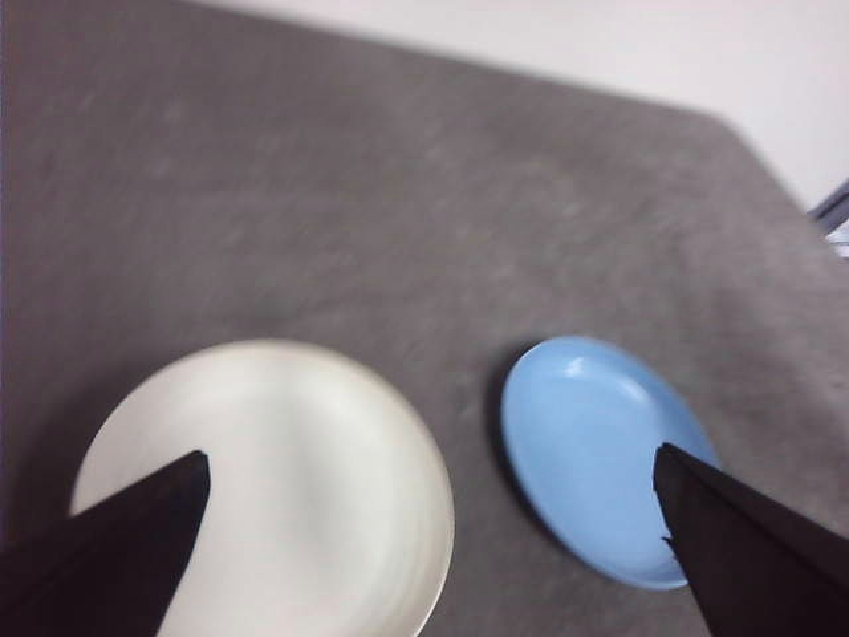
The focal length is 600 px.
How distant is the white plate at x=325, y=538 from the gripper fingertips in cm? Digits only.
26.1
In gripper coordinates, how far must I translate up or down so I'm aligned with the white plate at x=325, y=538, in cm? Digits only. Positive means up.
-17.4
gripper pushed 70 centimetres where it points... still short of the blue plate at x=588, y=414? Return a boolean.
false
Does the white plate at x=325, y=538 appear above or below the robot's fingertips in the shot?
below
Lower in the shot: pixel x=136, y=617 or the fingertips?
pixel x=136, y=617
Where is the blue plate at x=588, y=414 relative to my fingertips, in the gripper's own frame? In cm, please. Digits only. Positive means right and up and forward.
[12.6, -17.7, 33.3]
